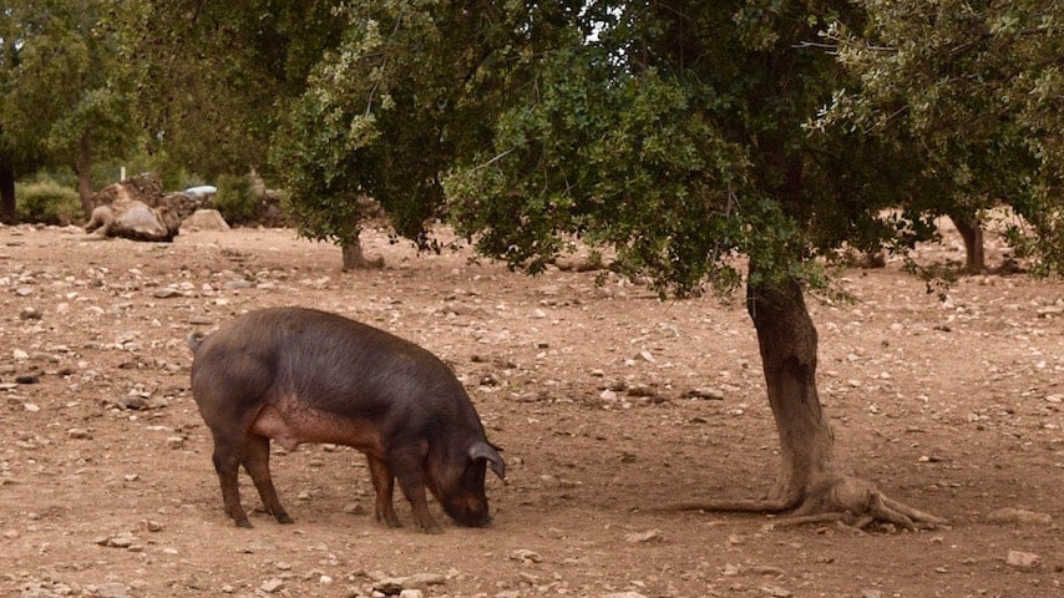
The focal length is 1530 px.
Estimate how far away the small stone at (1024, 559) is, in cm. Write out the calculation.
Opposite edges: (1005, 558), (1040, 562)
Actual size ≈ 27.1 cm
Size in pixels = √((1040 − 1005)² + (562 − 558)²) = 35 px
Distance from the camera = focal length × actual size ÷ size in pixels = 1530 × 27.1 ÷ 35 = 1184.7 cm
